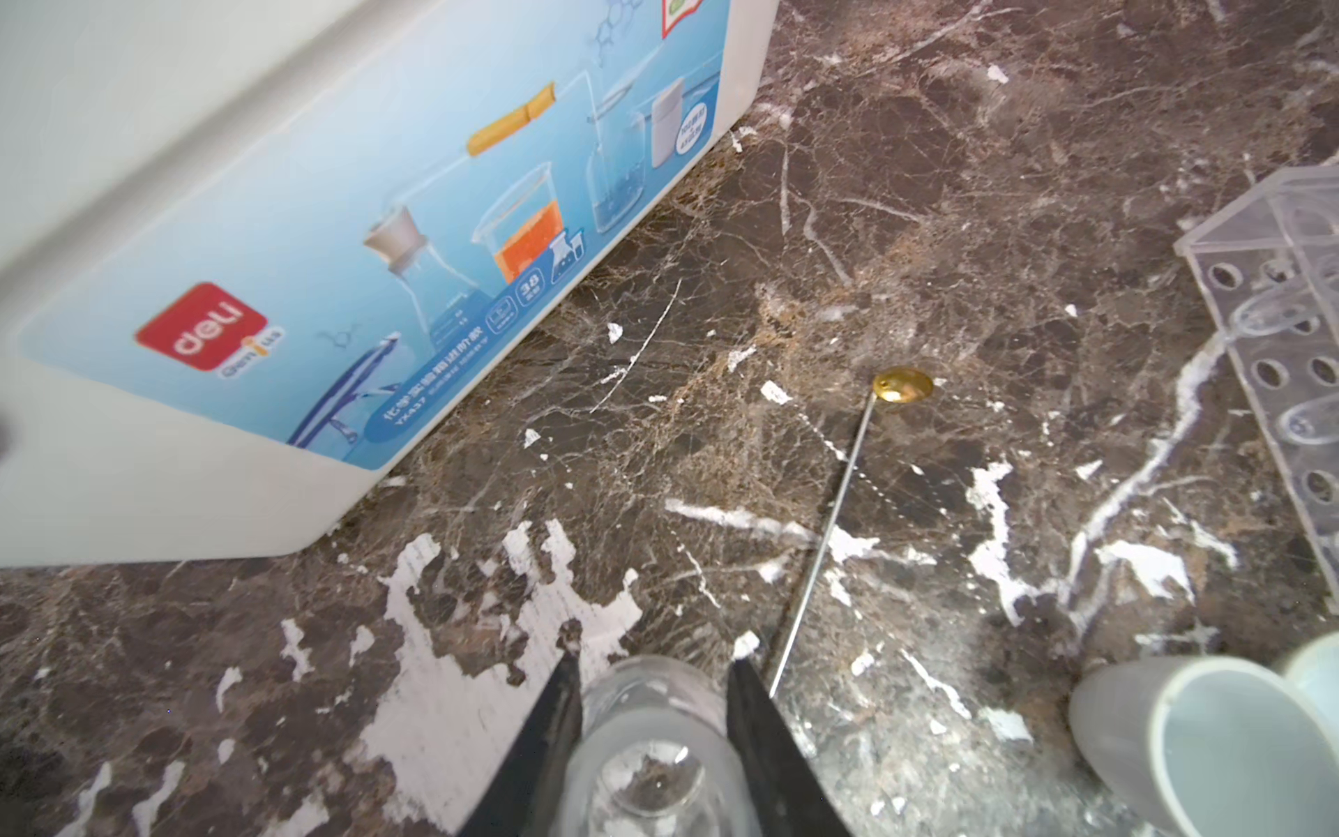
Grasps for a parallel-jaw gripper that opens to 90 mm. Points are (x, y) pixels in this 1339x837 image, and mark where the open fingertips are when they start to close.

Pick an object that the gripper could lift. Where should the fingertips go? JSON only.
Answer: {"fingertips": [[891, 428], [901, 345]]}

